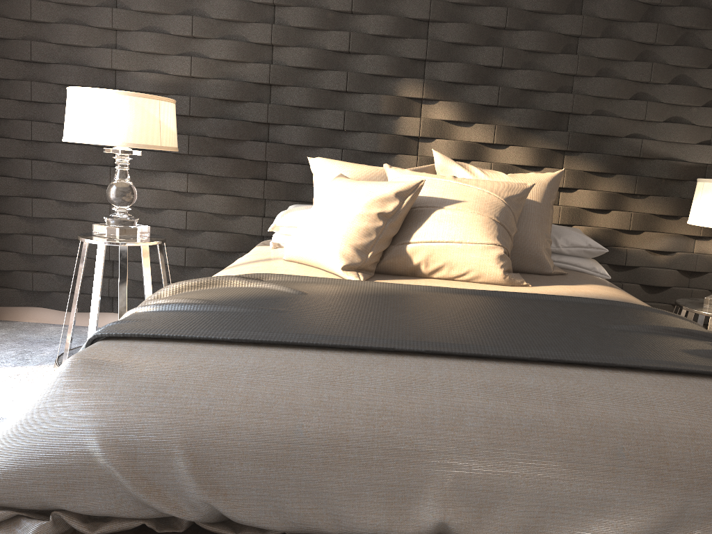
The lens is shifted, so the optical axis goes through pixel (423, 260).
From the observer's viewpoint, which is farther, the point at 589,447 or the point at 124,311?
the point at 124,311

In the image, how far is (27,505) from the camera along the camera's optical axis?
3.82ft

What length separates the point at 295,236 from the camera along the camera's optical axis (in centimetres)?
236

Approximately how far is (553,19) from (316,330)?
95.9 inches

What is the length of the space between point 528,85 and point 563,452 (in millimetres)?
2400

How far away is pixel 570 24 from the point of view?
3.20m

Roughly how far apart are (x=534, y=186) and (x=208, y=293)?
4.99ft

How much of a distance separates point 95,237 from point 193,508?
6.23 ft

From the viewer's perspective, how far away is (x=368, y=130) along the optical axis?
325 cm

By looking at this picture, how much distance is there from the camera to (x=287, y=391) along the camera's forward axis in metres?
1.28

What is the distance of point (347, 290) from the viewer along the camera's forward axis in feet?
6.21

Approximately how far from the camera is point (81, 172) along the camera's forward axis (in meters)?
3.23

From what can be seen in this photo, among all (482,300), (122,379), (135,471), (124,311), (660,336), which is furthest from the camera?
(124,311)

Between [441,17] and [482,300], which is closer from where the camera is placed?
[482,300]

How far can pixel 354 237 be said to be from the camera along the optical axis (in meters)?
2.19

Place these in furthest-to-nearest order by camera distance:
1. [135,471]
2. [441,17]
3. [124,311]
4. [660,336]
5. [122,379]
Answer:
[441,17]
[124,311]
[660,336]
[122,379]
[135,471]

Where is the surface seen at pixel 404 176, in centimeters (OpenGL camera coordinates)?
(-8, 35, -252)

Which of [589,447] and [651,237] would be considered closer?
[589,447]

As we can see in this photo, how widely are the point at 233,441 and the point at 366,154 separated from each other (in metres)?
2.27

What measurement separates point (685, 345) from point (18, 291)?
3.33 meters

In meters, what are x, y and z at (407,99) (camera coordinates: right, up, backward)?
(-0.08, 0.86, -3.24)

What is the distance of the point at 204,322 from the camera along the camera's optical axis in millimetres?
1500

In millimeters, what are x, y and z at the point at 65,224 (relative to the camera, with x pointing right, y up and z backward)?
(-1891, 190, -3235)
